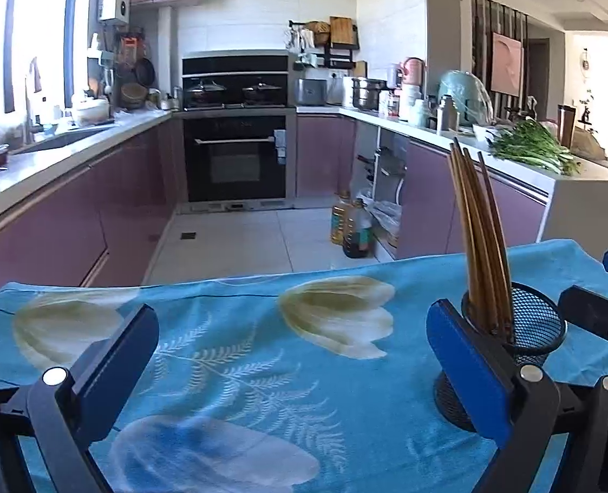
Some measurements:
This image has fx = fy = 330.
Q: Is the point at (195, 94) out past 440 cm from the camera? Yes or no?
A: no
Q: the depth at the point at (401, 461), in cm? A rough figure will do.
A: around 20 cm
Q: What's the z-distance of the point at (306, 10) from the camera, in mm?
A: around 2367 mm
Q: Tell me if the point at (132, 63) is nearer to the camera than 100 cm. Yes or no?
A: no
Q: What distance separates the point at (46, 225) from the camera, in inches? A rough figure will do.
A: around 25 in
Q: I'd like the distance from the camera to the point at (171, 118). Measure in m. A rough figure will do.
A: around 2.10 m
